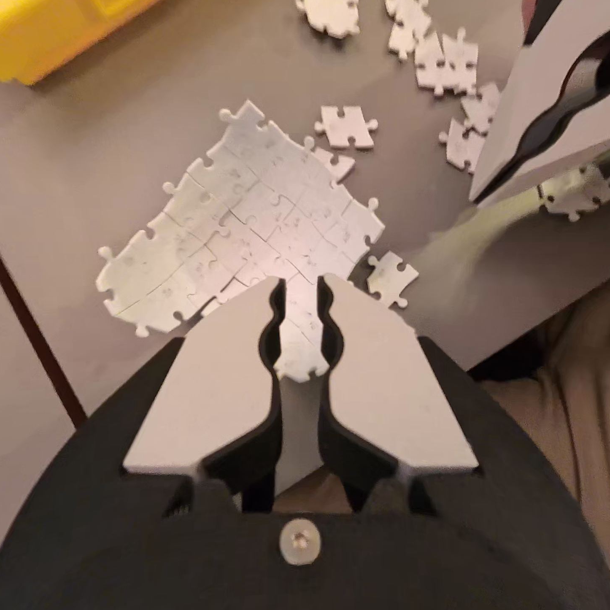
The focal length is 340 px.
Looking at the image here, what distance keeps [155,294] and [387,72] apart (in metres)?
0.206

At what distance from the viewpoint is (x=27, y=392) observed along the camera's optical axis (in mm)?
196

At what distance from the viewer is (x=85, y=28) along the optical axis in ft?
0.600

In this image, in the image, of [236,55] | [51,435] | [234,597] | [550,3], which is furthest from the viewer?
[236,55]

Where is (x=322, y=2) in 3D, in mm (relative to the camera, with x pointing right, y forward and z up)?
(11, 225, 199)

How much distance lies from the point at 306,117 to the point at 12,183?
0.593 ft

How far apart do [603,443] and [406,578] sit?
28.8 cm

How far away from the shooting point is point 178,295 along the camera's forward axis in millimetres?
182

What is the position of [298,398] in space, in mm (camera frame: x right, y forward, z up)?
(-4, 199, -55)

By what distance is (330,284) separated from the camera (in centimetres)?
11.8

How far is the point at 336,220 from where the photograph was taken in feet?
0.595

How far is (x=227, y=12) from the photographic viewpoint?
222 millimetres

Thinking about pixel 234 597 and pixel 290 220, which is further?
pixel 290 220

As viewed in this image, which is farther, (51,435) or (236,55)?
(236,55)

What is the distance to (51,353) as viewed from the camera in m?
0.202

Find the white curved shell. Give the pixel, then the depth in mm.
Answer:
[247,216], 192 mm

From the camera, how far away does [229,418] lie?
7.1 centimetres

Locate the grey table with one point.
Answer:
(160, 98)

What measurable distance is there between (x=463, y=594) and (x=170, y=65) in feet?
0.907
